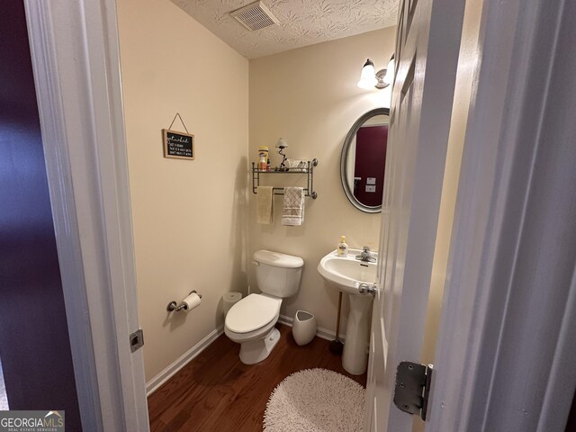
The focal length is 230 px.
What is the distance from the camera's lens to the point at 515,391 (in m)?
0.27

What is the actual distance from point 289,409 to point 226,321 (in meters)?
0.66

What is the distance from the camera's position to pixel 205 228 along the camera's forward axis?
1855mm

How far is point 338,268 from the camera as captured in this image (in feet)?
5.82

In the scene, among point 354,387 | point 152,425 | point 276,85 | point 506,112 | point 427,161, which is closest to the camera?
point 506,112

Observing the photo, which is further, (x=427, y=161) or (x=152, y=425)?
(x=152, y=425)

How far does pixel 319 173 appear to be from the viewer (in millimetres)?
1916

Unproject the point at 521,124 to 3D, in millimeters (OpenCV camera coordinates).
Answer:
(240, -94, 241)

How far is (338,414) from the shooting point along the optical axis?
1.40m

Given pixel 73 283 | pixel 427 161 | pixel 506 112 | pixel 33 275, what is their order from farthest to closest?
pixel 33 275 > pixel 73 283 > pixel 427 161 > pixel 506 112

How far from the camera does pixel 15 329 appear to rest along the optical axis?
2.82 ft

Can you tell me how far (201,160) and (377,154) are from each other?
4.29 feet

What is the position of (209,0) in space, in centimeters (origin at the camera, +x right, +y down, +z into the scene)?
(-47, -128, 139)

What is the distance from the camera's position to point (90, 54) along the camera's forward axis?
0.52 meters

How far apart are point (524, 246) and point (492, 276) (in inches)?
1.8

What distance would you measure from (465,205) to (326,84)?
1826mm

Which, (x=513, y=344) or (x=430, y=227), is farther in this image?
(x=430, y=227)

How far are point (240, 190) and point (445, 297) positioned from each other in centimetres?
200

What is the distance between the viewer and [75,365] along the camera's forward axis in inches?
24.4

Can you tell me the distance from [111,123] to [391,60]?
156 cm

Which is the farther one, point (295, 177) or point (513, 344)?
point (295, 177)

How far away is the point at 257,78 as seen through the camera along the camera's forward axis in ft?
6.80

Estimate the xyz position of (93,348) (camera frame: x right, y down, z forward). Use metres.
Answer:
(-0.49, 0.34, 0.59)
